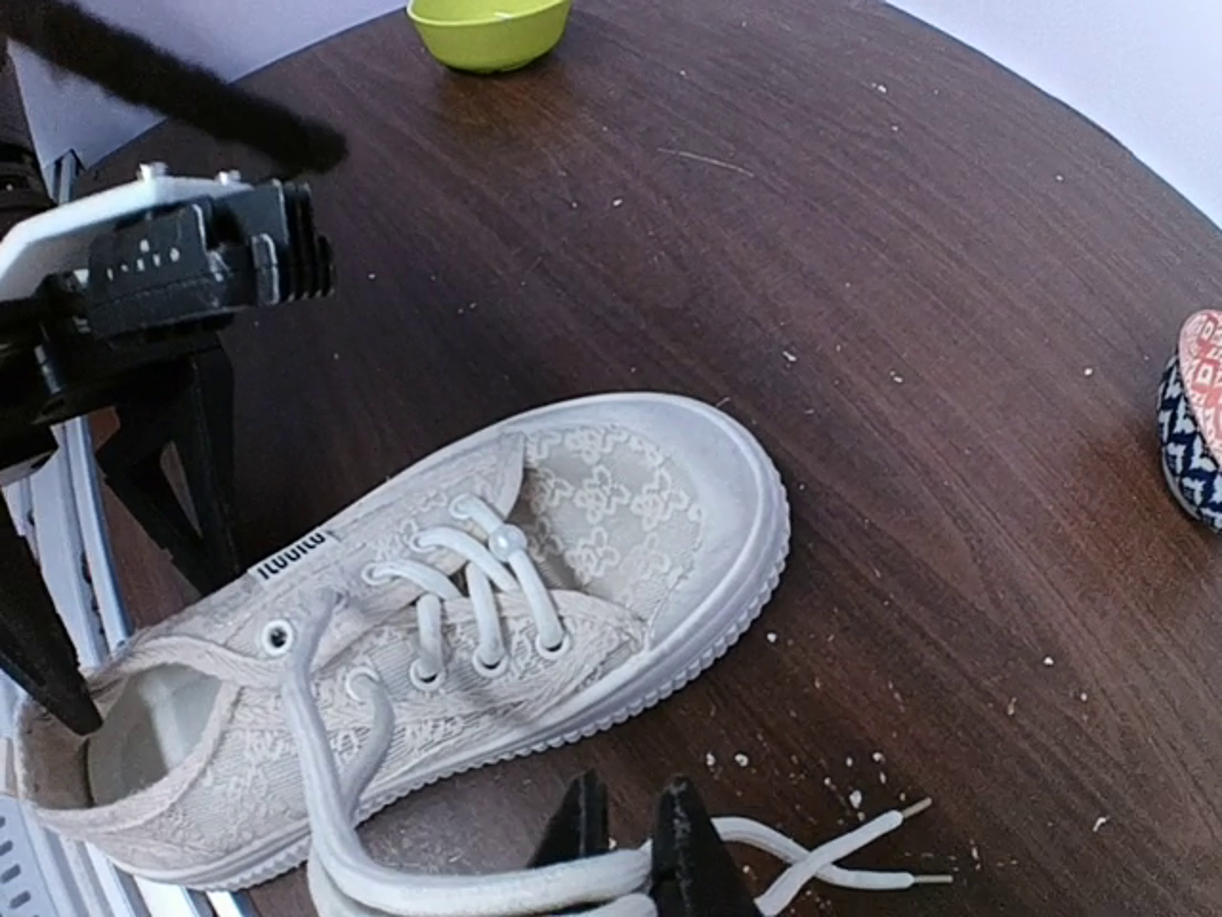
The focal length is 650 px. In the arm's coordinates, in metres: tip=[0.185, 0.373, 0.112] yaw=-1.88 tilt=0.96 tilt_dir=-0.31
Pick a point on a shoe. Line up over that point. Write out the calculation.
Shoe: pixel (537, 574)
Where the gripper would land: (635, 806)
Offset right in the picture ≈ -0.023 m
Offset up in the picture ≈ 0.057 m
Picture right, in the arm's axes = (cos(yaw), sin(yaw)) = (cos(-1.88), sin(-1.88)) = (-0.304, -0.953)
Picture up, in the arm's axes = (-sin(yaw), cos(yaw)) = (0.953, -0.304)
Move = offset right × picture right + offset up × picture up = -0.023 × (-0.304, -0.953) + 0.057 × (0.953, -0.304) = (0.061, 0.005) m
New position = tip + move = (0.185, 0.373) + (0.061, 0.005) = (0.246, 0.378) m
Length of the move = √(0.061² + 0.005²) = 0.061 m
Lined up before moving (within 0.02 m)? 0.061 ≥ 0.02, so no
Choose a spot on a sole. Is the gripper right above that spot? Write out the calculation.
Sole: pixel (669, 667)
Where the gripper would land: (635, 806)
Offset right in the picture ≈ 0.009 m
Offset up in the picture ≈ 0.037 m
Picture right, in the arm's axes = (cos(yaw), sin(yaw)) = (cos(-1.88), sin(-1.88)) = (-0.304, -0.953)
Picture up, in the arm's axes = (-sin(yaw), cos(yaw)) = (0.953, -0.304)
Move = offset right × picture right + offset up × picture up = 0.009 × (-0.304, -0.953) + 0.037 × (0.953, -0.304) = (0.033, -0.020) m
New position = tip + move = (0.185, 0.373) + (0.033, -0.020) = (0.218, 0.353) m
Length of the move = √(0.033² + (-0.020)²) = 0.039 m
Lined up (within 0.02 m)? 0.039 ≥ 0.02, so no
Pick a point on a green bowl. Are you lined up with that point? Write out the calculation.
Green bowl: pixel (482, 37)
Where the gripper would land: (635, 806)
Offset right in the picture ≈ -0.083 m
Offset up in the picture ≈ 0.394 m
Picture right, in the arm's axes = (cos(yaw), sin(yaw)) = (cos(-1.88), sin(-1.88)) = (-0.304, -0.953)
Picture up, in the arm's axes = (-sin(yaw), cos(yaw)) = (0.953, -0.304)
Move = offset right × picture right + offset up × picture up = -0.083 × (-0.304, -0.953) + 0.394 × (0.953, -0.304) = (0.401, -0.041) m
New position = tip + move = (0.185, 0.373) + (0.401, -0.041) = (0.586, 0.332) m
Length of the move = √(0.401² + (-0.041)²) = 0.403 m
Lined up (within 0.02 m)? 0.403 ≥ 0.02, so no
